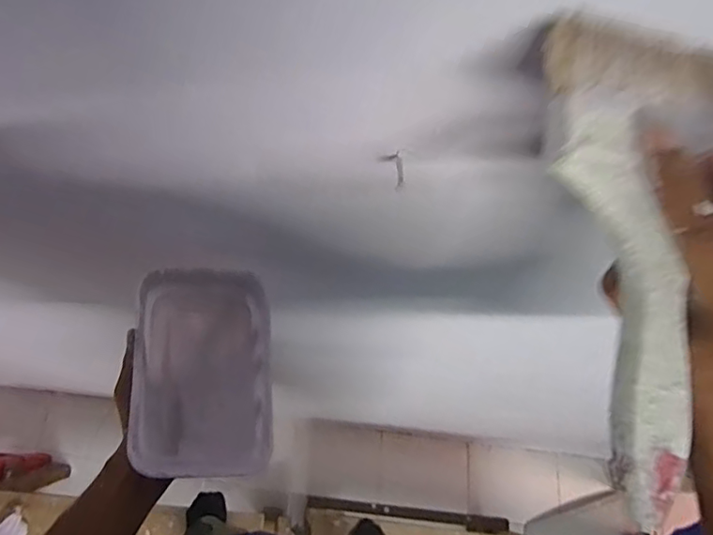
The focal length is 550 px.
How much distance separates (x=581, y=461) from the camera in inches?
71.75

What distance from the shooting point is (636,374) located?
0.719 feet

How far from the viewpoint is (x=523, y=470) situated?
1857mm

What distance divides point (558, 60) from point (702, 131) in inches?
2.58

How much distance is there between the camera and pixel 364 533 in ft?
4.41

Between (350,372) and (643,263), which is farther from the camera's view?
(350,372)

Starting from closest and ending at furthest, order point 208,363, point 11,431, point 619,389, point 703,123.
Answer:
point 619,389 → point 703,123 → point 208,363 → point 11,431

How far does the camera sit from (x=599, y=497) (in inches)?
70.36

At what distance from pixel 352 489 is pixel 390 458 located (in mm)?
162

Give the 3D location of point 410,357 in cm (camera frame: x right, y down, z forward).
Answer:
(16.6, 29.1, 182.6)

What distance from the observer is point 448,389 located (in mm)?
1849

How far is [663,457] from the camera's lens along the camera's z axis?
0.22 meters

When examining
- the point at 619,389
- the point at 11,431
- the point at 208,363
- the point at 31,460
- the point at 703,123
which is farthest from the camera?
the point at 11,431

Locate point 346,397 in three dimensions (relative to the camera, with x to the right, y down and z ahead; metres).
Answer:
(-0.040, 0.424, 1.805)

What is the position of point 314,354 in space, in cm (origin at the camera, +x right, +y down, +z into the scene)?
(-13.9, 27.6, 174.0)

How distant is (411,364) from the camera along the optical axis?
1.83 metres

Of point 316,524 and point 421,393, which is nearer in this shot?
point 316,524

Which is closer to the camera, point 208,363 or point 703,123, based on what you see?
point 703,123

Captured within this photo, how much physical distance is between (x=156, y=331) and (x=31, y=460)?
1.44m

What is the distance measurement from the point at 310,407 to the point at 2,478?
0.92 metres

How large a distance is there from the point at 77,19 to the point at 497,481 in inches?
70.23

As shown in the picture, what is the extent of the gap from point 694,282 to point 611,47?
9.9 cm

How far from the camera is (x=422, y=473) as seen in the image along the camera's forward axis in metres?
1.86
